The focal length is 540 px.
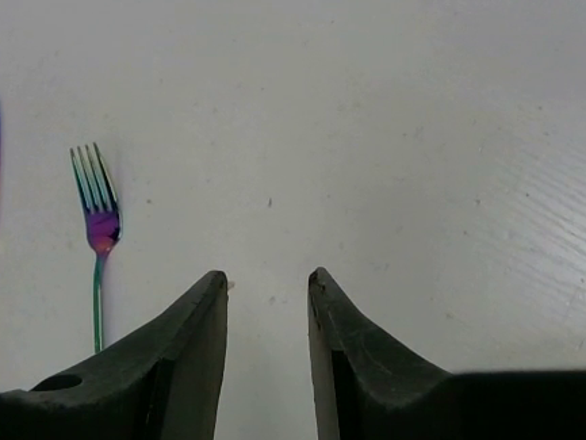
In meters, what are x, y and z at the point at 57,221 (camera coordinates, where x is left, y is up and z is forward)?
(0.140, -0.001, 0.316)

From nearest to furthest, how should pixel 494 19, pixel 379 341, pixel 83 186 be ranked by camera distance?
pixel 379 341 → pixel 494 19 → pixel 83 186

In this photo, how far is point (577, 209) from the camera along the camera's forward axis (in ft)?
0.75

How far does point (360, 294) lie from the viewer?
25.0 centimetres

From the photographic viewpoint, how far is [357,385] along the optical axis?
0.235ft

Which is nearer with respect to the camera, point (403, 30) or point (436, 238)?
point (436, 238)

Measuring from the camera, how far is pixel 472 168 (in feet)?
0.81

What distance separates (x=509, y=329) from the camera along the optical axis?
22.6 cm

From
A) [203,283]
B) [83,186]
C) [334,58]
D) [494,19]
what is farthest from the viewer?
[83,186]

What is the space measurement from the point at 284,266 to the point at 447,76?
0.12 m

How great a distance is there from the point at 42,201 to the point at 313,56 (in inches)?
7.26

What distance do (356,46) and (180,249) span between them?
0.14 m

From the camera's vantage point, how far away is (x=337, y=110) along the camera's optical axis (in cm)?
27.3

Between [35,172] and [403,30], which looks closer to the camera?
[403,30]

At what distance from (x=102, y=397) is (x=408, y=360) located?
46mm

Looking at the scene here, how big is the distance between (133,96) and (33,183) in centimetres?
8.4

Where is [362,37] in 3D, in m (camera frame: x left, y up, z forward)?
(-0.036, 0.095, 0.278)

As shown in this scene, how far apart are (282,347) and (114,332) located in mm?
96

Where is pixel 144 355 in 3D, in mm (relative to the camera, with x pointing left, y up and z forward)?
(24, -22, 86)

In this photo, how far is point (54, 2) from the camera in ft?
1.17

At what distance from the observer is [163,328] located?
0.328ft

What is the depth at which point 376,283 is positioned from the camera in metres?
0.25

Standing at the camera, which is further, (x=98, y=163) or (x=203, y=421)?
(x=98, y=163)
